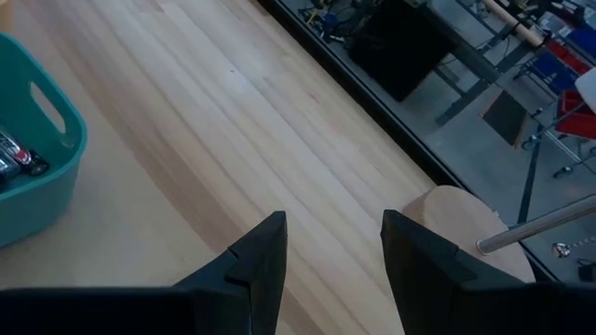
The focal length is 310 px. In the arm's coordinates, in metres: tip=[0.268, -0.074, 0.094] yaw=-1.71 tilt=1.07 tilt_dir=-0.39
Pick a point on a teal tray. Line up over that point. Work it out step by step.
Teal tray: pixel (35, 196)
Where the gripper would land: (238, 300)
Error right in the image ≈ -0.106 m
Error up in the image ≈ 0.017 m
Image right, in the arm's axes = (cos(yaw), sin(yaw)) = (cos(-1.71), sin(-1.71)) = (-0.139, -0.990)
Image up, in the arm's axes = (-sin(yaw), cos(yaw)) = (0.990, -0.139)
Move = error right × image right + error up × image up = -0.106 × (-0.139, -0.990) + 0.017 × (0.990, -0.139) = (0.032, 0.103) m
Goal = tip + move = (0.268, -0.074) + (0.032, 0.103) = (0.300, 0.029) m
Distance to move = √(0.032² + 0.103²) = 0.108 m
Lined up before the move (within 0.02 m)? 0.108 ≥ 0.02, so no
